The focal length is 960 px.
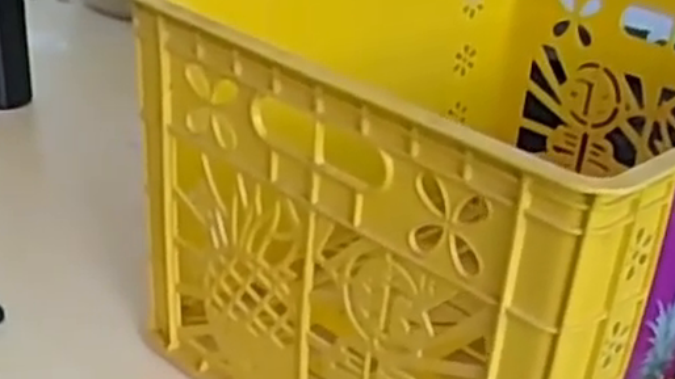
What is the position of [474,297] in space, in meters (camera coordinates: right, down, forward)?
(0.076, 0.060, 0.522)

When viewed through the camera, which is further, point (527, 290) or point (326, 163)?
point (326, 163)

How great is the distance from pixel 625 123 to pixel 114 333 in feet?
1.794

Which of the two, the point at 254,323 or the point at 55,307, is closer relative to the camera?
the point at 254,323

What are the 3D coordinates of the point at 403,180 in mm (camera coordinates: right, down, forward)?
(38, -5, 541)

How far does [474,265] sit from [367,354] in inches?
4.64

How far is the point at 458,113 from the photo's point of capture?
1058 mm

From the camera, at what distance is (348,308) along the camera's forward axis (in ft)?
1.972

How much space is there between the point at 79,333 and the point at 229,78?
1.004ft

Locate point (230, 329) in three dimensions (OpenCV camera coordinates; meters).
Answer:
(-0.079, 0.104, 0.708)

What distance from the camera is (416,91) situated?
1054 mm

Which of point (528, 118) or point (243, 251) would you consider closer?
point (243, 251)

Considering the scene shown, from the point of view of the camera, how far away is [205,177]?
686 millimetres

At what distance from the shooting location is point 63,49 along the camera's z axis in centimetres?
154.5

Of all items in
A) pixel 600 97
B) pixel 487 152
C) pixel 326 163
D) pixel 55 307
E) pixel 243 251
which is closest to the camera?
pixel 487 152

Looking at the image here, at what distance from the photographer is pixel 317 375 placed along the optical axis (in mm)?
651

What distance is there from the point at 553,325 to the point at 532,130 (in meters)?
0.610

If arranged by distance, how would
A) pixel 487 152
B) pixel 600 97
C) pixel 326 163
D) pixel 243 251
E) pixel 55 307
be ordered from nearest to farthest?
pixel 487 152 < pixel 326 163 < pixel 243 251 < pixel 55 307 < pixel 600 97

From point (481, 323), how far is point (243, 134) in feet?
0.692

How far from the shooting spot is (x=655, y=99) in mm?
957

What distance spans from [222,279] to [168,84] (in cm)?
14.2

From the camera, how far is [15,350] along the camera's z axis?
2.597ft

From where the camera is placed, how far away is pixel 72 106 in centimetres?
138.9
